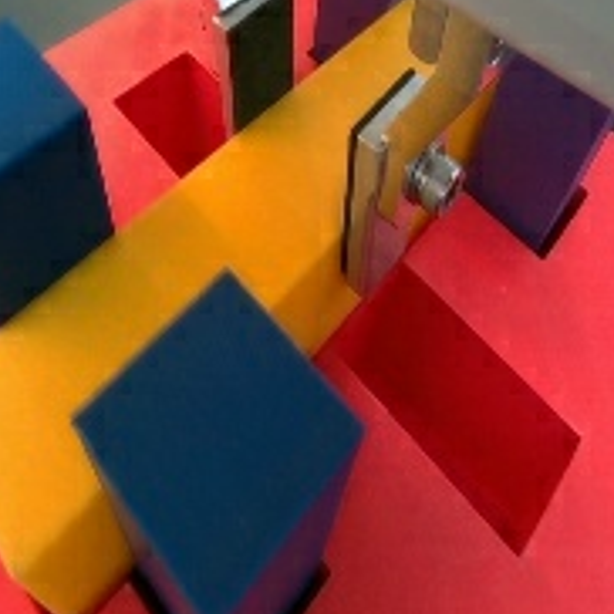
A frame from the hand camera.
**What's the z-distance of the surface at (382, 521) from the camera?
a) 5.0 in
b) 10.2 in**
a

**The surface at (544, 453) is how far from the camera?
a) 9.7 in
b) 6.1 in**
b

**From this vantage point, how far off is the surface at (42, 558)?
a) 3.4 in
b) 2.2 in**
a

**How far does the surface at (190, 541) lie from the point of view of this shot?
a) 2.6 in
b) 0.9 in
c) 1.3 in
d) 1.8 in**
a

**distance camera the surface at (369, 588)
a) 1.1 in
b) 9.7 in
c) 4.7 in
d) 2.3 in**
c

**Any idea how far the surface at (470, 514) is from the surface at (544, 453)?
a) 0.3 in
b) 0.5 in
c) 0.9 in
d) 1.5 in**
d

**What's the camera's distance to the surface at (339, 116)?
a) 26.8 in
b) 12.3 in
c) 5.6 in**
c

**I'd like to know the distance between the surface at (339, 116) and the surface at (382, 521).
a) 1.5 in
b) 0.7 in
c) 3.1 in**
c

